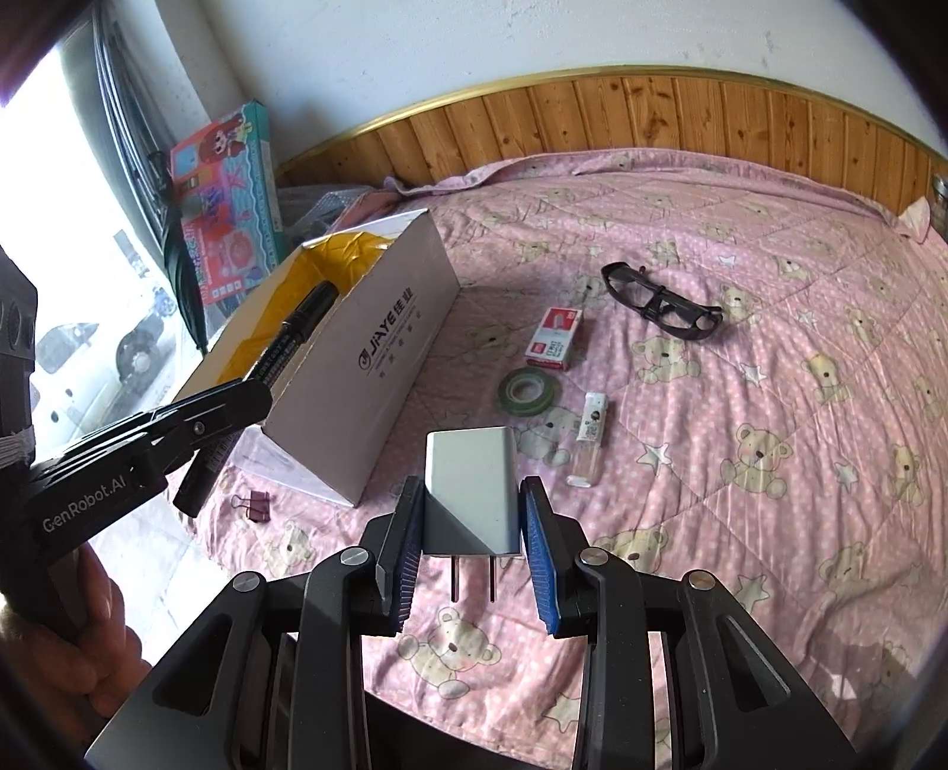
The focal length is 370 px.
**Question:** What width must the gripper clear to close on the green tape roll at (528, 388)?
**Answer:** Approx. 0.051 m

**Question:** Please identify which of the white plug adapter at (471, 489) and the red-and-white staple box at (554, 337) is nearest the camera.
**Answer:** The white plug adapter

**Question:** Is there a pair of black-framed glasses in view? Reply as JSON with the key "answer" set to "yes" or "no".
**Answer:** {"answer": "yes"}

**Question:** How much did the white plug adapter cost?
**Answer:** I can't tell its price from the photo.

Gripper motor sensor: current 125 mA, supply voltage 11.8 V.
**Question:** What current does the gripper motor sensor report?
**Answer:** 125 mA

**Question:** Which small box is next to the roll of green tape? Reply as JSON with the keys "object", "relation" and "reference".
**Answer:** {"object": "red-and-white box", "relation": "next to", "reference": "roll of green tape"}

